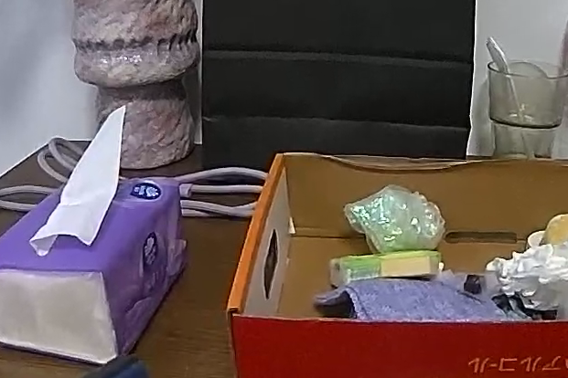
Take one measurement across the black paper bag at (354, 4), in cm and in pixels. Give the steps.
Real size ≈ 25.0 cm
Opposite edges: (203, 2), (474, 6)
Size in pixels = √((474 − 203)² + (6 − 2)²) = 271 px
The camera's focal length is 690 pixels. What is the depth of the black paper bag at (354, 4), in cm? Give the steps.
Distance from the camera = focal length × real size ÷ size in pixels = 690 × 25.0 ÷ 271 = 63.7 cm
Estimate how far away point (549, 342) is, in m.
0.329
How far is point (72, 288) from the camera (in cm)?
36.8
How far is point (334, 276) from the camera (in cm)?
47.4
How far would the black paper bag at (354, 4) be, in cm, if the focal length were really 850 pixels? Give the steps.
Distance from the camera = focal length × real size ÷ size in pixels = 850 × 25.0 ÷ 271 = 78.4 cm
